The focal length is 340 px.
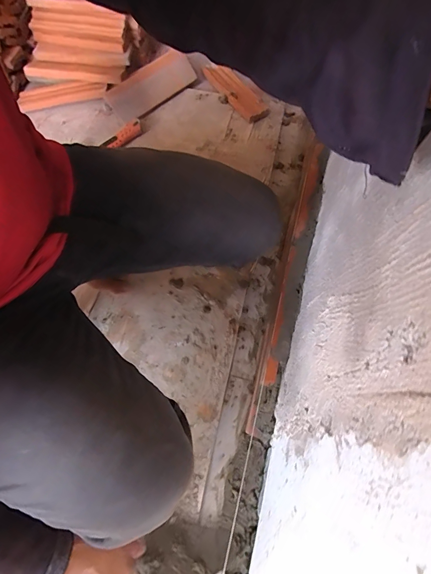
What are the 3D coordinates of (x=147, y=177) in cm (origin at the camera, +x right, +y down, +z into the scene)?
(-9.1, -14.6, 45.9)

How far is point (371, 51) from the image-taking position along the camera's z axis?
0.410 feet

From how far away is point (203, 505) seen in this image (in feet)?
1.884

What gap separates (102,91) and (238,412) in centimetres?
80.5

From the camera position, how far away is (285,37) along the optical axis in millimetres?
171

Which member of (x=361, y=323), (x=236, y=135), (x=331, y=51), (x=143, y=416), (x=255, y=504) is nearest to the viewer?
(x=331, y=51)

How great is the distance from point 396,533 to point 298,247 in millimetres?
473

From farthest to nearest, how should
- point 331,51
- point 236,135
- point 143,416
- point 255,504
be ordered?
point 236,135 → point 255,504 → point 143,416 → point 331,51

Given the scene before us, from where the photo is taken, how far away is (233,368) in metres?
0.655

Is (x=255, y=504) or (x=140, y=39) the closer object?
(x=255, y=504)

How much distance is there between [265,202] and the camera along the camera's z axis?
18.94 inches

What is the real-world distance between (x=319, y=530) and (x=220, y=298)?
1.545ft

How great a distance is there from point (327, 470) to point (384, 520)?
0.322ft

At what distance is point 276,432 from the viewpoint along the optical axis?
0.493m

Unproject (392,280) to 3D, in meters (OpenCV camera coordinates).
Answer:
(0.112, -0.004, 0.219)

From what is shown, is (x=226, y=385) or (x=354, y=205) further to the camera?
(x=226, y=385)

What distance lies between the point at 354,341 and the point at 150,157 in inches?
14.29

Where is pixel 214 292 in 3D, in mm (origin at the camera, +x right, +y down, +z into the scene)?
(-3, 12, 700)

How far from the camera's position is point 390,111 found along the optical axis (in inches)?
5.10

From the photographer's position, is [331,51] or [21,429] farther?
[21,429]

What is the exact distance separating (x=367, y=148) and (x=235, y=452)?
0.565 metres

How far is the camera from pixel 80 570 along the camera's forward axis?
0.375 metres

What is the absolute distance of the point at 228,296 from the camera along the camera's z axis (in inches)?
27.36
